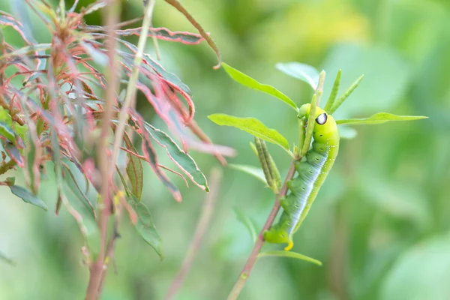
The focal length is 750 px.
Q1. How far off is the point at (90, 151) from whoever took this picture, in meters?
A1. 0.318 m.

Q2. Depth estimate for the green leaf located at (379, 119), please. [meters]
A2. 0.352 m.

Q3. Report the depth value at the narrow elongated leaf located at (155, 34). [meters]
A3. 0.364 m.

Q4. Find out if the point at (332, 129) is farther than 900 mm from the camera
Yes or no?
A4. No.

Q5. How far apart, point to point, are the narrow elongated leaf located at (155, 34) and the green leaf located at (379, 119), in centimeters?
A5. 11.6 cm.

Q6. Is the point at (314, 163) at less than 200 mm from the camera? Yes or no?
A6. No.

